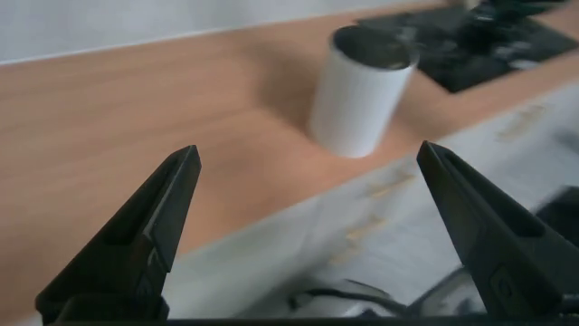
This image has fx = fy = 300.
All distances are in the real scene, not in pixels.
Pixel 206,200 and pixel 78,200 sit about twenty centimetres from each other.
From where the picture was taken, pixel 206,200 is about forty-nine centimetres away.
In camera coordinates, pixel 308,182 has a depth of fifty-four centimetres.
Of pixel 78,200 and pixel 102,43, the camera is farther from pixel 102,43.
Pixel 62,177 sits forty-eight centimetres from the camera.
